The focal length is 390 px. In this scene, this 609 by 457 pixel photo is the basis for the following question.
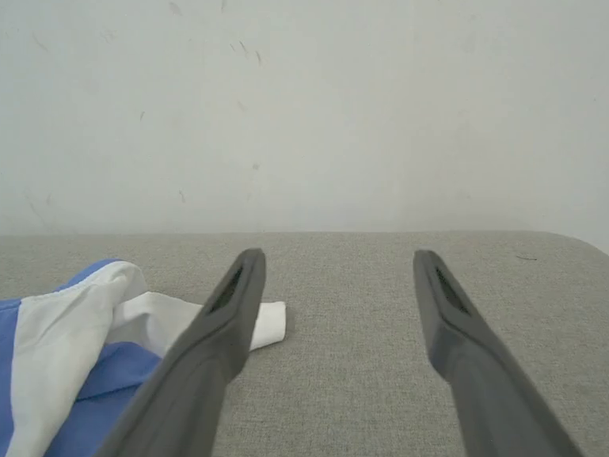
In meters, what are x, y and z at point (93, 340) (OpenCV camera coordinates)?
(-0.114, 0.061, 0.223)

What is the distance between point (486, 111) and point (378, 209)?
0.20 m

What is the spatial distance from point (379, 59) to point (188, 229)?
1.301 ft

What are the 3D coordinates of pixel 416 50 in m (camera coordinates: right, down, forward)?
(0.139, -0.223, 0.467)

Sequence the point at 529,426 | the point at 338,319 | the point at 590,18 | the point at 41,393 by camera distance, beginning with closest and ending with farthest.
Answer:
the point at 529,426, the point at 41,393, the point at 338,319, the point at 590,18

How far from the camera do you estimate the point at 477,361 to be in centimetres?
7.2

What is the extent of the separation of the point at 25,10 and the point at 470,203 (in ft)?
2.16

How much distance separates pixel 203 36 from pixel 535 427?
0.54 metres

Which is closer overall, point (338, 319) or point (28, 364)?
point (28, 364)

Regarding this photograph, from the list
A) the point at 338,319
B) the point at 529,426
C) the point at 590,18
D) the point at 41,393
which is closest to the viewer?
the point at 529,426

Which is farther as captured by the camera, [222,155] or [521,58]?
[222,155]

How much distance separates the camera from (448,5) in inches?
17.17

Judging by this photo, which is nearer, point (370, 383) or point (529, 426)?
point (529, 426)

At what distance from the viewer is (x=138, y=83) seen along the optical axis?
21.30 inches

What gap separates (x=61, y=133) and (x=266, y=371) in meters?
0.52

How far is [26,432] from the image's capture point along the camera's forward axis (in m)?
0.19

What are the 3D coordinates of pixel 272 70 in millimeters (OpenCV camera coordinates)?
(-43, -205, 505)

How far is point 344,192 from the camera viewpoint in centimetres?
58.2

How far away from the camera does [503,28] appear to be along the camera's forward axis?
17.27 inches

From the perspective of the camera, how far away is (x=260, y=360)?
0.29m

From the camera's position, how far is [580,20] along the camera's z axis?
16.57 inches

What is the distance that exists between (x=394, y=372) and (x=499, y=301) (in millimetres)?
130

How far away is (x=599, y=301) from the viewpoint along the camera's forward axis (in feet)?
1.09
